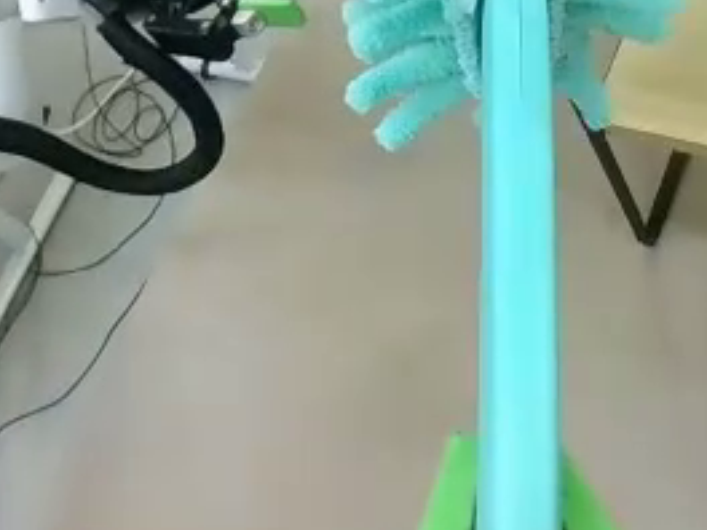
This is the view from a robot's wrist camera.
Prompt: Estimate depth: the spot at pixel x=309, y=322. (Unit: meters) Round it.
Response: Roughly 0.74 m from the viewpoint.

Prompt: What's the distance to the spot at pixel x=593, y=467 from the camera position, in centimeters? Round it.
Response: Maybe 60 cm.

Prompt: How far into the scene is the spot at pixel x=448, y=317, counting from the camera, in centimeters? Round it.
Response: Roughly 69 cm.

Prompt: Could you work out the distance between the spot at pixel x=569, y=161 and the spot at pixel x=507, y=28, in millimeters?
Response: Best guess: 577 mm.

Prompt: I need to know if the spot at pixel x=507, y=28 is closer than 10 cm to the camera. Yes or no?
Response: no

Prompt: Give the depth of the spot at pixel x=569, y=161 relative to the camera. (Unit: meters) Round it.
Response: Somewhere near 0.69 m.

